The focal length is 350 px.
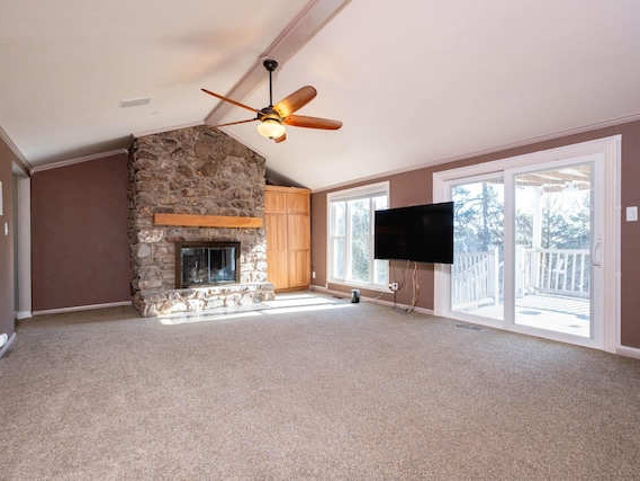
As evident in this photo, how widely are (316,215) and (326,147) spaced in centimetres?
213

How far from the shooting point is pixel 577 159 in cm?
367

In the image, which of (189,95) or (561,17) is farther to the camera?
(189,95)

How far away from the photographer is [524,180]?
4.15m

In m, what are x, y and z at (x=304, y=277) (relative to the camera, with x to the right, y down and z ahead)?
(-0.34, 0.81, 7.53)

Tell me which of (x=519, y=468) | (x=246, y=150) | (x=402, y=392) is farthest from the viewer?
(x=246, y=150)

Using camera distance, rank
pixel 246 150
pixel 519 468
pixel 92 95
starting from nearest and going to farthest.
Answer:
pixel 519 468
pixel 92 95
pixel 246 150

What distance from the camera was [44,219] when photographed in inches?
212

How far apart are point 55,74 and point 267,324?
10.8ft

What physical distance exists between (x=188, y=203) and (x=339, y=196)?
2.80 metres

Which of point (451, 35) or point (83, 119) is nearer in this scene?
point (451, 35)

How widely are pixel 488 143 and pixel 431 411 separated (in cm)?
335

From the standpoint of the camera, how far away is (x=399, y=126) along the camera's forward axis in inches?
175

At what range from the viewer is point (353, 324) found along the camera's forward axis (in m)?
4.48

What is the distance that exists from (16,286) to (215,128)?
3.85m

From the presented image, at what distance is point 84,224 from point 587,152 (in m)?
6.95

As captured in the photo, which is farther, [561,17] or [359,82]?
[359,82]

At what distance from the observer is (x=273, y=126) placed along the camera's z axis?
3.24 metres

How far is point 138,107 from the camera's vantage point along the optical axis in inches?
161

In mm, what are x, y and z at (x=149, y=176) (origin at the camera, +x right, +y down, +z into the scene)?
(-2659, -996, 5364)

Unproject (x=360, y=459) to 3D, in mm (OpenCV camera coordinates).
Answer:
(205, 1109, 1764)

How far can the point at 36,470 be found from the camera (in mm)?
1674

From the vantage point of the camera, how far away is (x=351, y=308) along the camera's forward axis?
556 cm
